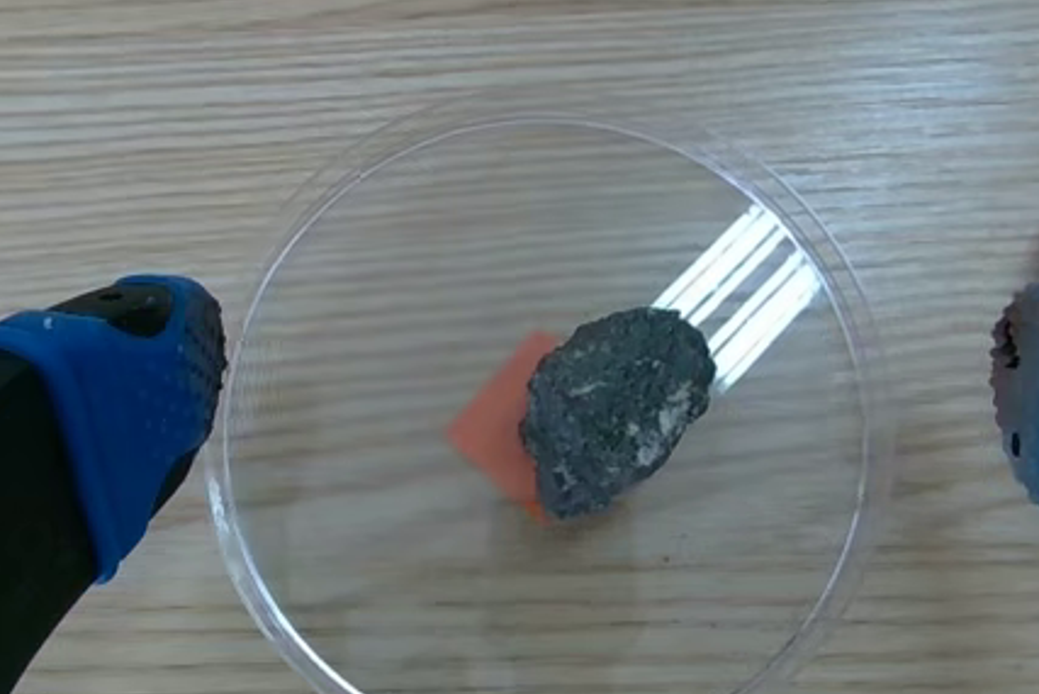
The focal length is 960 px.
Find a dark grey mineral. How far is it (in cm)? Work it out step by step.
Location: (616, 398)
Endpoints: (538, 467), (697, 331)
Size in pixels = √((697 - 538)² + (467 - 331)²) = 209 px
Real size ≈ 2.8 cm
Distance from the camera = focal length · real size / size in pixels = 960 · 2.8 / 209 = 12.9 cm
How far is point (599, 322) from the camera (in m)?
0.134
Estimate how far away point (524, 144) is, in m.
0.154
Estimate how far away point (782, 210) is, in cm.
15.0
